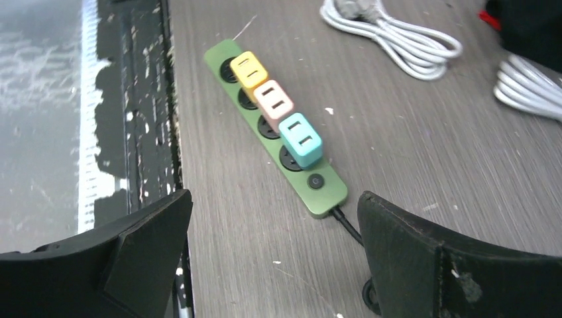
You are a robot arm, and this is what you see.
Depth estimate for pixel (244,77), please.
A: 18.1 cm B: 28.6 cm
B
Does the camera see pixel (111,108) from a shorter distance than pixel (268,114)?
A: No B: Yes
A
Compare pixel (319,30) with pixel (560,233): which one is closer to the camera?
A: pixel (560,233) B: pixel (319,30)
A
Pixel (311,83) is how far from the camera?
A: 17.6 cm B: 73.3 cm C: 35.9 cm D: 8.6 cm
C
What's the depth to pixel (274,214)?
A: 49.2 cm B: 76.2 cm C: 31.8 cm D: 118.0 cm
C
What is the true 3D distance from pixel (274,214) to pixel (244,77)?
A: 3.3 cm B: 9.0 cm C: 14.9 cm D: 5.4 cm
C
